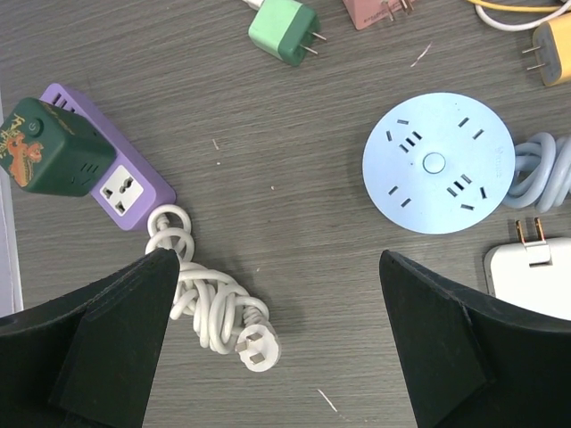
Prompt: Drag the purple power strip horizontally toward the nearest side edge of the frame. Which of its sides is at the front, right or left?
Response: Left

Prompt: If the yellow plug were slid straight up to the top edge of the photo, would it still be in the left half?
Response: No

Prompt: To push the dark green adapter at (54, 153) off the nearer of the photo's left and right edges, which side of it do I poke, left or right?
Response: Right

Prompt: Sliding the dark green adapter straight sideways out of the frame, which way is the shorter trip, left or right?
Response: Left

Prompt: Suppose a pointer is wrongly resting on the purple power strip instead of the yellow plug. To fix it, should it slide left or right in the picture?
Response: Right

